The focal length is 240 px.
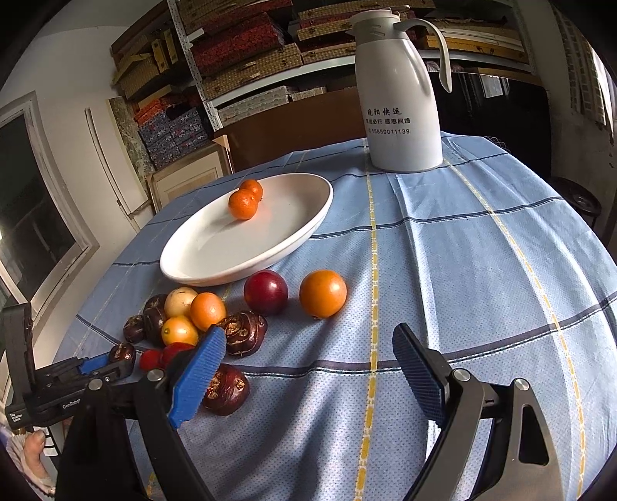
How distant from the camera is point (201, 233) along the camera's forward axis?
0.37m

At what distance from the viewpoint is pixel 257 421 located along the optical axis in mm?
135

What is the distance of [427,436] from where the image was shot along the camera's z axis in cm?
9.8

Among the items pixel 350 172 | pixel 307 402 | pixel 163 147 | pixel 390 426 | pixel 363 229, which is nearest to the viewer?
pixel 390 426

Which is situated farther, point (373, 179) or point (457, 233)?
point (373, 179)

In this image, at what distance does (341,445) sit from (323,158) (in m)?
0.53

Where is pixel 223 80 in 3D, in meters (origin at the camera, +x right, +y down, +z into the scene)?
(-0.448, -0.938, 0.898)

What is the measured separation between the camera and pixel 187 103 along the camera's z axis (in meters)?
1.17

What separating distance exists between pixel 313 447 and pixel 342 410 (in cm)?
3.1

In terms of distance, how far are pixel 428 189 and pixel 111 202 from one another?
5.171 feet

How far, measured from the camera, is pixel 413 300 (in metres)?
0.18

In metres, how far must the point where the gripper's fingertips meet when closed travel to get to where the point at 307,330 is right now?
0.06

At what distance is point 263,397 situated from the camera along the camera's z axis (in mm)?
148

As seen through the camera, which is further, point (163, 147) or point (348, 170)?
point (163, 147)

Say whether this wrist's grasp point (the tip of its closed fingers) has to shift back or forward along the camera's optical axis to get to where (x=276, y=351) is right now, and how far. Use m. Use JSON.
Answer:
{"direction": "forward", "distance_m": 0.049}

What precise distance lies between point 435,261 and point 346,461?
0.588 ft

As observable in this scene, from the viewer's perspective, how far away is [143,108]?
3.422 feet

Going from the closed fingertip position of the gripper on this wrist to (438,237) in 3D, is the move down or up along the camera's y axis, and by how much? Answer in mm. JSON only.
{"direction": "up", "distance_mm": 62}

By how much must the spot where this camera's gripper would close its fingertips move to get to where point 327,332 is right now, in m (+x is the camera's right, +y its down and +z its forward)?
(0.012, 0.017, 0.049)

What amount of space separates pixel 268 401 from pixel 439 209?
27.3 centimetres

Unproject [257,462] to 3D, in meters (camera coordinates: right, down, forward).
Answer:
(-0.035, 0.130, 0.110)

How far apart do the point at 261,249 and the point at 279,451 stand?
8.77 inches

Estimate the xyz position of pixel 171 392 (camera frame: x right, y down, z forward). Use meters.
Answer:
(-0.048, 0.045, 0.062)

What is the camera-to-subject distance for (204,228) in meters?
0.38

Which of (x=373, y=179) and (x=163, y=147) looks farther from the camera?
(x=163, y=147)

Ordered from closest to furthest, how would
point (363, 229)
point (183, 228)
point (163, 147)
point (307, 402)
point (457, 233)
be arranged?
point (307, 402) → point (457, 233) → point (363, 229) → point (183, 228) → point (163, 147)

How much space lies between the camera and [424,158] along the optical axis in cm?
33.5
